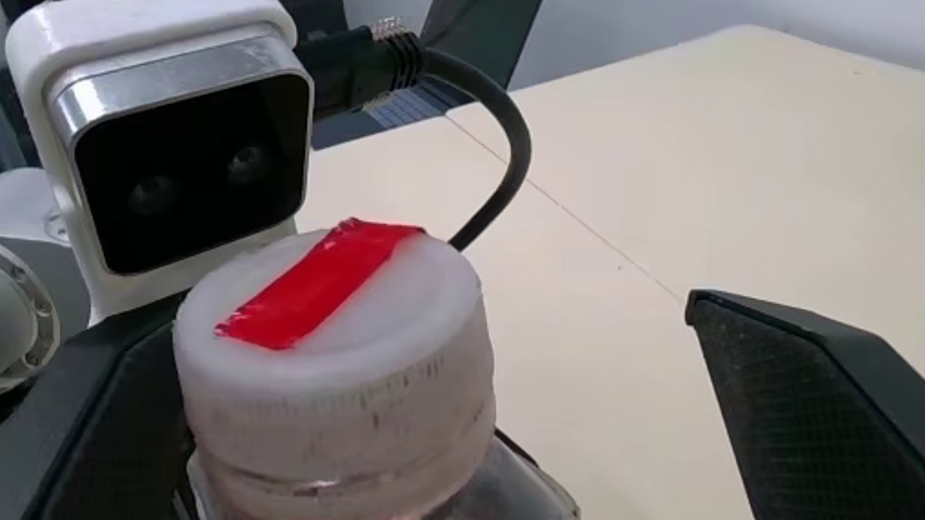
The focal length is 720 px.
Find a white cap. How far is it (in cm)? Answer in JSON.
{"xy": [344, 431], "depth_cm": 7.1}
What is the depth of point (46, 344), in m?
0.207
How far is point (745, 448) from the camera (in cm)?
8.8
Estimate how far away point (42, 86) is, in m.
0.101
